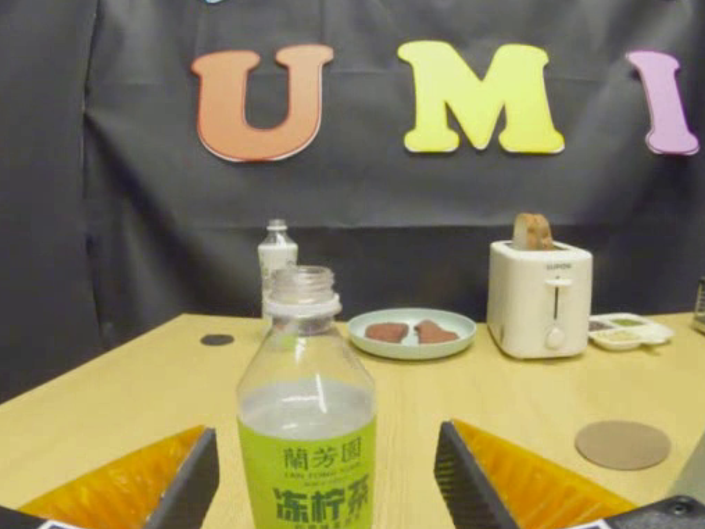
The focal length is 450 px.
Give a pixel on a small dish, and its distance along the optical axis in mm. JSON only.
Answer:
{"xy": [629, 331], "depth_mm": 623}

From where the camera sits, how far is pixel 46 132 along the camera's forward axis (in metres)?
0.713

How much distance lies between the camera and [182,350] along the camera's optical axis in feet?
2.049

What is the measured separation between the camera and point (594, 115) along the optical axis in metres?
0.819

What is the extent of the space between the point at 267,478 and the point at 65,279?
2.724 ft

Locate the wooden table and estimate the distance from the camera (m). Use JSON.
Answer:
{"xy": [99, 413], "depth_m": 0.383}

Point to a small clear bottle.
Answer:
(275,253)

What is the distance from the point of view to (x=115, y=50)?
2.632ft

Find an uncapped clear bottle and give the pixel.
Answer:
[307, 443]

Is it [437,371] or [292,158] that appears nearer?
[437,371]

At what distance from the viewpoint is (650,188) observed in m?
0.817

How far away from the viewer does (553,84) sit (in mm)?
821

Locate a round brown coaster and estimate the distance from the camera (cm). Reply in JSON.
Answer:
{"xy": [622, 444], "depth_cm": 31.5}

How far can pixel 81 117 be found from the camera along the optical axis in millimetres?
802

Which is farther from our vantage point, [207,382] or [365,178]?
[365,178]

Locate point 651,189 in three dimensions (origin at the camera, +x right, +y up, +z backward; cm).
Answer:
(66.6, 18.5, -81.6)

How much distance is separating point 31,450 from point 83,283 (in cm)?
62.0

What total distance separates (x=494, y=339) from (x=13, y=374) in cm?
85.3

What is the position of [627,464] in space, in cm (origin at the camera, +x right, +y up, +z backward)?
(23.0, -19.0, -28.1)

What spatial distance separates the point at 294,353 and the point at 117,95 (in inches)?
36.58

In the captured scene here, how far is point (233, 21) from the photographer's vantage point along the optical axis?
848mm

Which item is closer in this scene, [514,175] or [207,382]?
[207,382]
